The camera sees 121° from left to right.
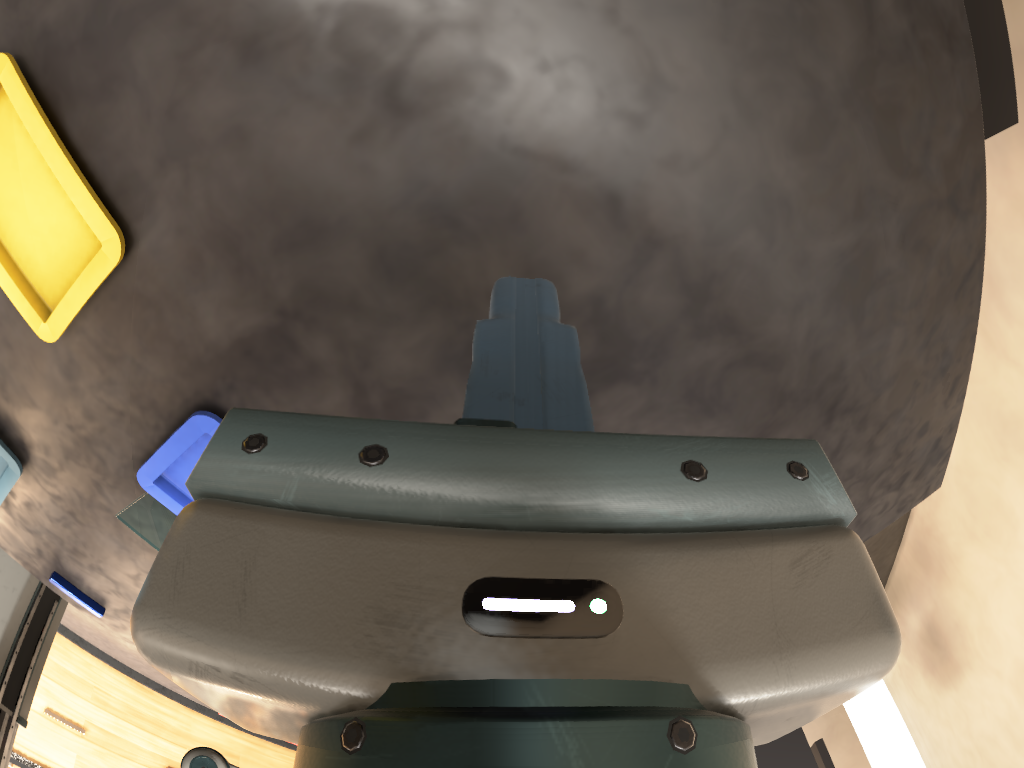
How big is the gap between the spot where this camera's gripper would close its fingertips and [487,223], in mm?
79

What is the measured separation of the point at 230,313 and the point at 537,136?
0.583 ft

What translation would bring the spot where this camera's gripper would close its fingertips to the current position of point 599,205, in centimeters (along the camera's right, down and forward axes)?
(3.9, -6.0, 6.1)

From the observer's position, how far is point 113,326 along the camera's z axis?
0.702ft

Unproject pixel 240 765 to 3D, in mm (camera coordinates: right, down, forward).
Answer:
(-1925, 2705, 2314)

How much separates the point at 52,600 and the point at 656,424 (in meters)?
1.017

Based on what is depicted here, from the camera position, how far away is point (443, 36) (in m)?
0.170

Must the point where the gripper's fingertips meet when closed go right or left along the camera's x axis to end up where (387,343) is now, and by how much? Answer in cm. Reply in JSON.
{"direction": "left", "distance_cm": 6.9}

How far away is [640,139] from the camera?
206mm

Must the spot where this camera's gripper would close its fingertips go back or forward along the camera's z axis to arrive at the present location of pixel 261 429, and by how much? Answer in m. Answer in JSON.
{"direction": "back", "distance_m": 0.088}

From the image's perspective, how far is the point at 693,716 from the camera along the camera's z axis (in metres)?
0.039

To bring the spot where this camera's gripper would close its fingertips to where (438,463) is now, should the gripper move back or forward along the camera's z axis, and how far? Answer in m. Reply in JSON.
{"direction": "back", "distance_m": 0.090}

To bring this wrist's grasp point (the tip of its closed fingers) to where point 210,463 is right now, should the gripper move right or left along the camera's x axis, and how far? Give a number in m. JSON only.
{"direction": "left", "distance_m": 0.052}

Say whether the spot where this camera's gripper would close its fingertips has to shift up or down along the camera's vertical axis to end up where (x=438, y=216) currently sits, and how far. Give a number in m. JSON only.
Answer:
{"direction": "up", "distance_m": 0.051}

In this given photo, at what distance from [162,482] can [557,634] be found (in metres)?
0.332

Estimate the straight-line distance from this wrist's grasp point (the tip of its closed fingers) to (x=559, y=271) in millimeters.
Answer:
86

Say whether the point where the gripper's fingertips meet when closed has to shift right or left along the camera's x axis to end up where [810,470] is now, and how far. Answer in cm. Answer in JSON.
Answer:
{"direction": "right", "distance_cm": 4.9}

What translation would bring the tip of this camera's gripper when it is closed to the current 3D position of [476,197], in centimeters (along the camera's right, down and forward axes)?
(-2.0, -5.9, 5.2)

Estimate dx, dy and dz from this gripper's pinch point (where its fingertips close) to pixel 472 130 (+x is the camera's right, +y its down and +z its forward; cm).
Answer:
(-2.1, -8.6, 3.4)

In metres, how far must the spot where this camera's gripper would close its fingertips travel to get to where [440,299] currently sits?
0.089
